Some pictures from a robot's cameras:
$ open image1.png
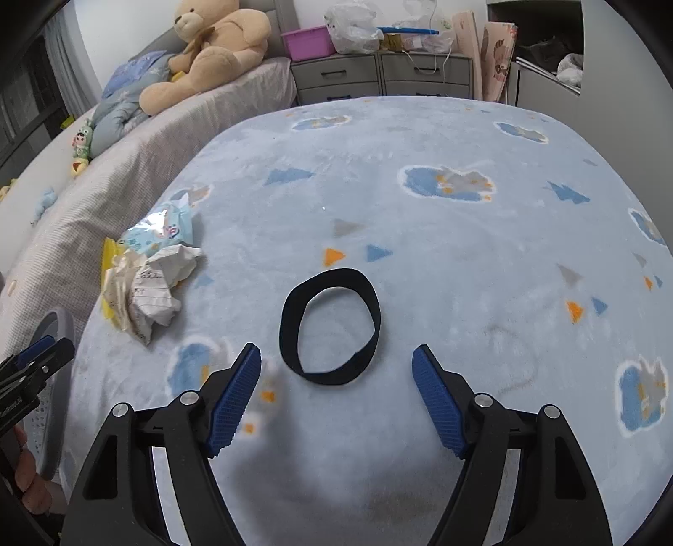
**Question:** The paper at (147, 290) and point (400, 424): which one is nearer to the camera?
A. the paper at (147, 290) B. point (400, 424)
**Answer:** B

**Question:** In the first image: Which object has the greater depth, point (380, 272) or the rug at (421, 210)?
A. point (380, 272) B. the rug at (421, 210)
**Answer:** B

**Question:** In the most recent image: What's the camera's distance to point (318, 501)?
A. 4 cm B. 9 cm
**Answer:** B

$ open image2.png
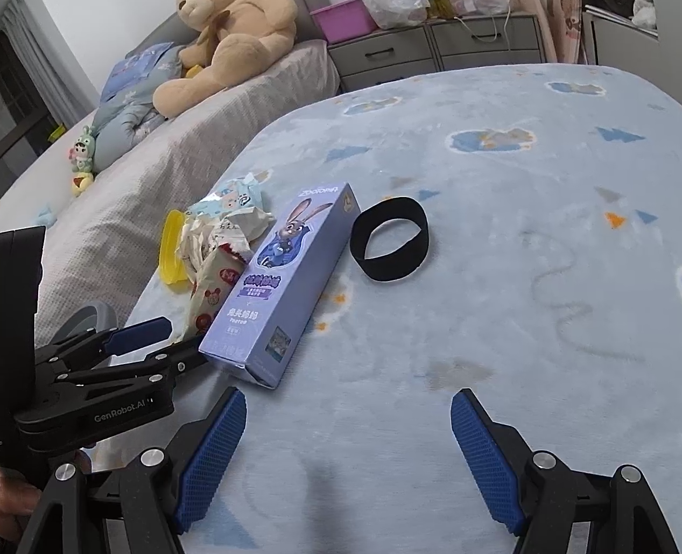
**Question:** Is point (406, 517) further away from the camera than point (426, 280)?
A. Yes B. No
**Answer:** B

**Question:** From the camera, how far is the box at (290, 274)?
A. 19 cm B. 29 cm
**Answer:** A

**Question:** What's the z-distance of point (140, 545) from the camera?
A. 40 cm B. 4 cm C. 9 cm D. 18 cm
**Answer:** B

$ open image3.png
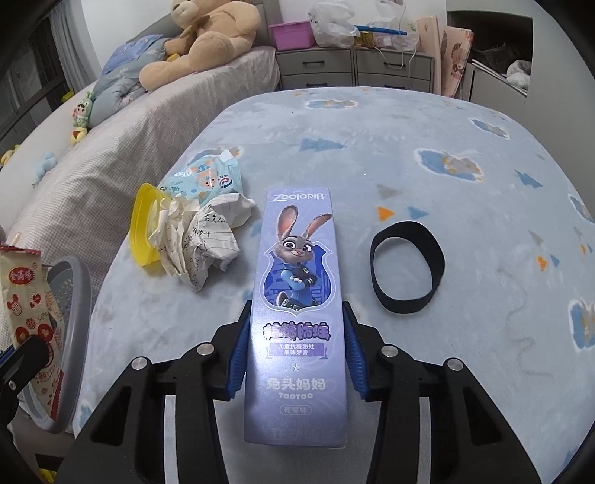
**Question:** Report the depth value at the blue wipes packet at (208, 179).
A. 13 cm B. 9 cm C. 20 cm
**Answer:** C

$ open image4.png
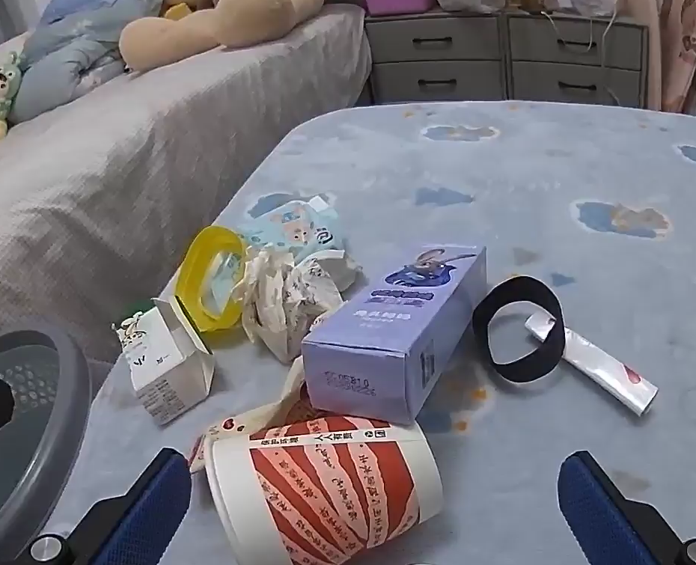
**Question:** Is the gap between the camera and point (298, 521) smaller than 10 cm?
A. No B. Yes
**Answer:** A

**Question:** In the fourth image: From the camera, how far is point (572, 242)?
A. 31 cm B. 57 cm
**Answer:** A

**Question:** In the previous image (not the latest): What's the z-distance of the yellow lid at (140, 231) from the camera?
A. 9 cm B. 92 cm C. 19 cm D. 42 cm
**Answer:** C

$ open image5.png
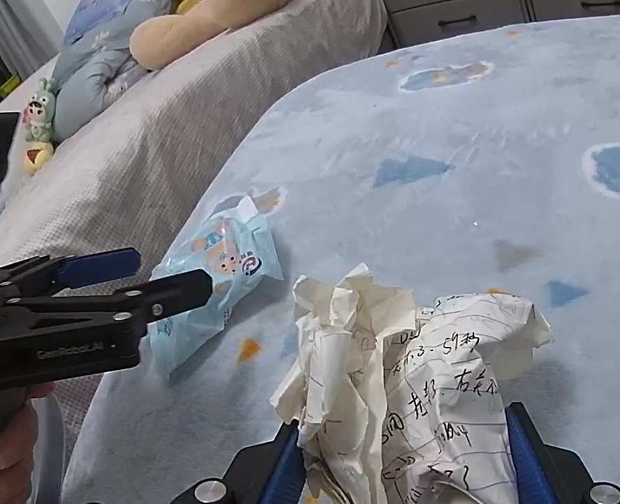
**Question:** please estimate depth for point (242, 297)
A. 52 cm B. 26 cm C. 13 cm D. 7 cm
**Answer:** B

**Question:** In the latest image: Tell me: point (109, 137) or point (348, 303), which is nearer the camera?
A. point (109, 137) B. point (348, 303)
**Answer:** B

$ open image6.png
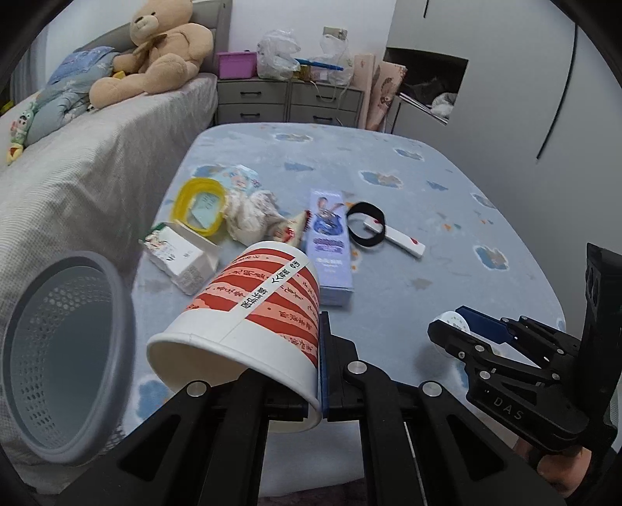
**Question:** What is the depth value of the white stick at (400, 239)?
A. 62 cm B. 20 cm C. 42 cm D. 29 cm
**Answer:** D

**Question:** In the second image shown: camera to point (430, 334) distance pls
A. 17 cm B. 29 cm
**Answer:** A

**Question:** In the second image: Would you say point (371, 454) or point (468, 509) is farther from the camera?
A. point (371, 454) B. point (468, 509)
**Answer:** A

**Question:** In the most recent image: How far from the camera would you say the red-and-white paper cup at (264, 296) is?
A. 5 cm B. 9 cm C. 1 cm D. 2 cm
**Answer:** B

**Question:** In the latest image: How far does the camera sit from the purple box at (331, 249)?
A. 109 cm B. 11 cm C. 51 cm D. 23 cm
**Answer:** D

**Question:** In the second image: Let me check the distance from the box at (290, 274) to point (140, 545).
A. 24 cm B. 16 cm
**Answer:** B

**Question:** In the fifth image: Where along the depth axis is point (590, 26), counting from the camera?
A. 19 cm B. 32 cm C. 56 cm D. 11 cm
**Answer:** B

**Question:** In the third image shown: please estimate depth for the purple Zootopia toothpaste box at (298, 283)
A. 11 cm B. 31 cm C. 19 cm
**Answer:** A

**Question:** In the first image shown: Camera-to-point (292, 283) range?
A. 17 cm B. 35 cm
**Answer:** A

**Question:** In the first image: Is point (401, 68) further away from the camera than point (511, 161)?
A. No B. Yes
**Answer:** B

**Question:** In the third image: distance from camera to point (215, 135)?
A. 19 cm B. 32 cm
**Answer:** B

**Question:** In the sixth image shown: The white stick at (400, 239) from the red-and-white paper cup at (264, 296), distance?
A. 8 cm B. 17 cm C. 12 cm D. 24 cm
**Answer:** D

